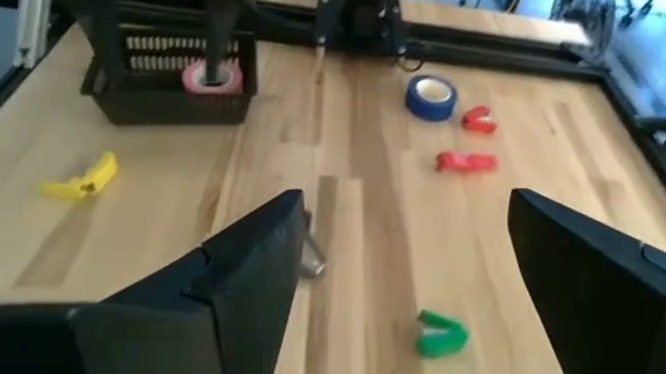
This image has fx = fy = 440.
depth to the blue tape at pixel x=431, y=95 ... 0.547 metres.
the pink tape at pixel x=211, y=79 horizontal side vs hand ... Left.
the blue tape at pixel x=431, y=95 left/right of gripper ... Right.
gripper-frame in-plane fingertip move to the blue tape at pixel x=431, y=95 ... 0.060 metres to the right, then 0.096 metres down.
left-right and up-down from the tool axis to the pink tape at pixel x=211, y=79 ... 0.137 metres to the left, then 0.027 metres down.
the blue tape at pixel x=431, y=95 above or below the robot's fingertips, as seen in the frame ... Above.
